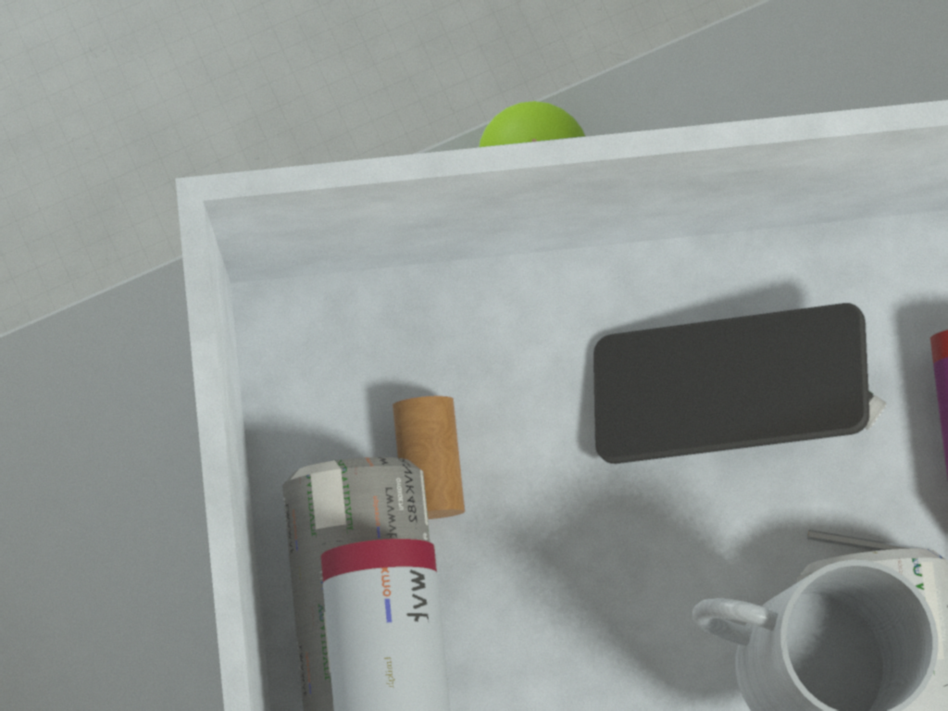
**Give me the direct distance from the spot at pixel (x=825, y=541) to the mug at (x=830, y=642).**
11 cm

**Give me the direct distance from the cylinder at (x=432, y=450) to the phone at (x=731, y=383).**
17 cm

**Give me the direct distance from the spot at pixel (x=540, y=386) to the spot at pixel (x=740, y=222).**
14 cm

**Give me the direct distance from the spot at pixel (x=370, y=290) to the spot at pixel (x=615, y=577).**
21 cm

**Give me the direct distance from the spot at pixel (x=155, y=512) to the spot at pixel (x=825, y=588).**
38 cm

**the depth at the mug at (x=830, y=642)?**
217 cm

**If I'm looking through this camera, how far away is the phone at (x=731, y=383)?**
225 cm

